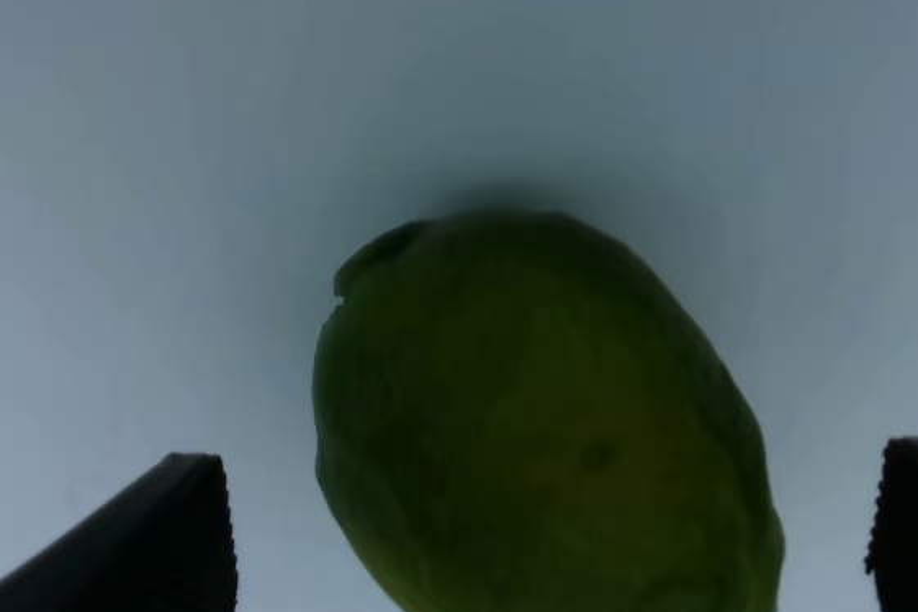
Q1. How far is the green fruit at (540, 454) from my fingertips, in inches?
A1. It's 0.4 inches.

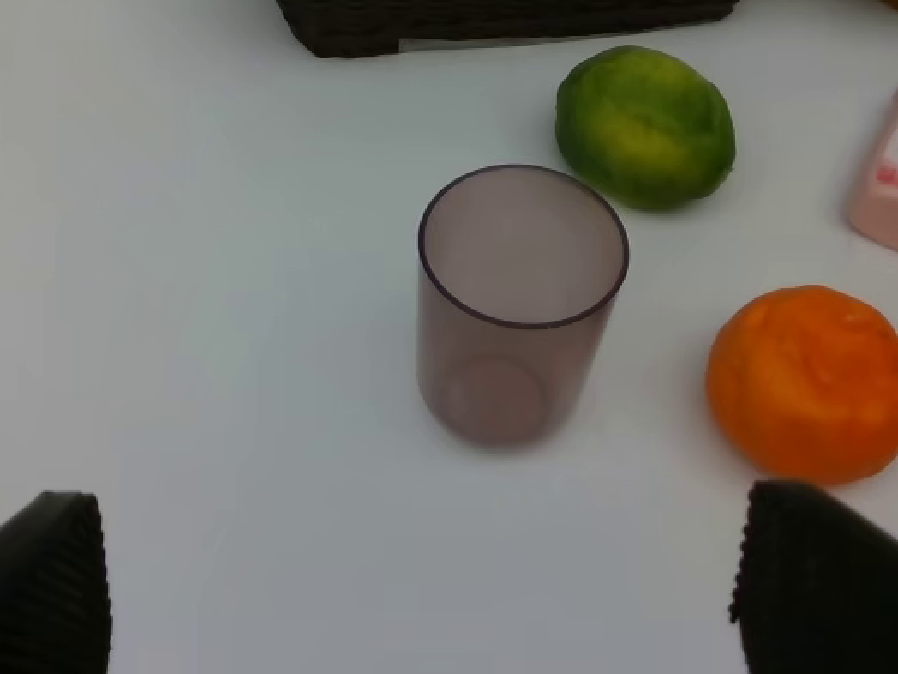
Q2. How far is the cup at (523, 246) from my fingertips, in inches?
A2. It's 9.5 inches.

